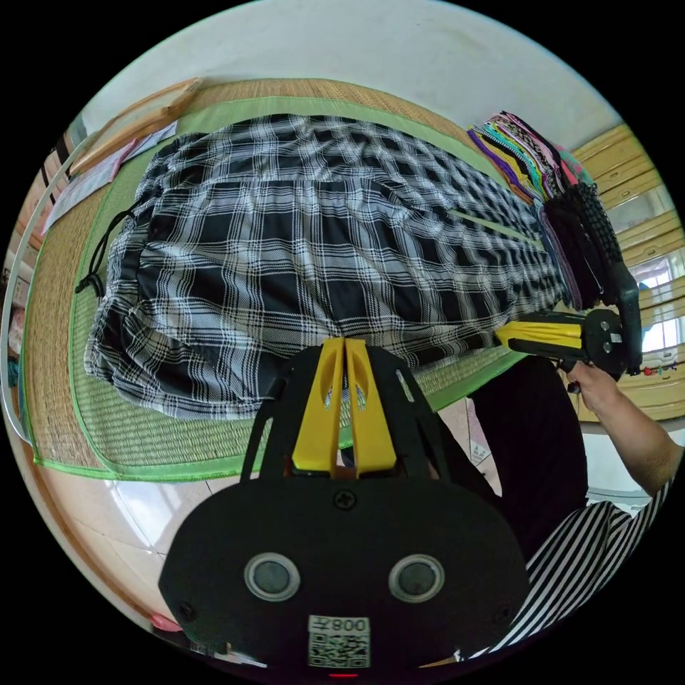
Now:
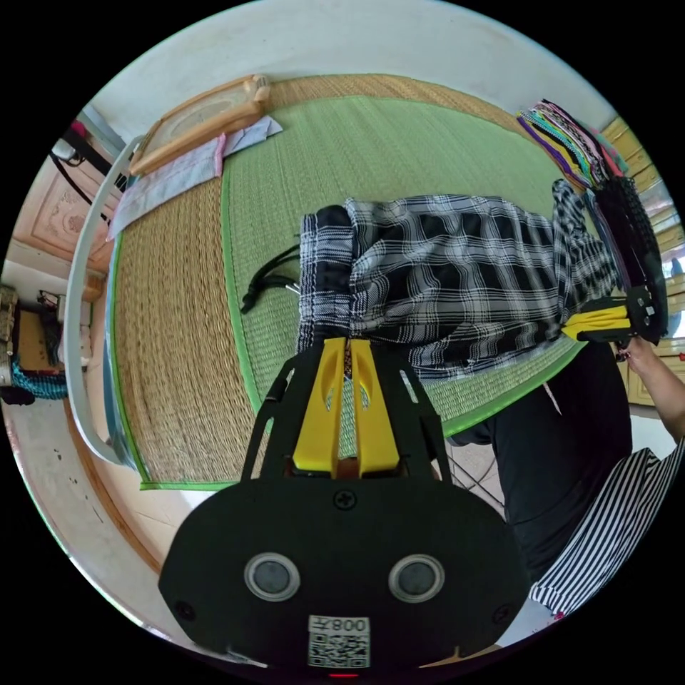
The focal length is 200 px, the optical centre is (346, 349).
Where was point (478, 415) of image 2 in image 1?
hidden
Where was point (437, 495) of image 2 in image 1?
on the gripper
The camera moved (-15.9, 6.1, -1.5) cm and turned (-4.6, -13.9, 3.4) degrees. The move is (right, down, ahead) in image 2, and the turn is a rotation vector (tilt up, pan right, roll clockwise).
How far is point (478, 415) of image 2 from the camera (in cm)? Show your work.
In image 1: hidden, so can't triangulate
Depth by eye ≈ 19.7 cm
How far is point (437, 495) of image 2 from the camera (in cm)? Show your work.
In image 1: it moves with the camera, so can't triangulate
Depth by eye ≈ 4.6 cm
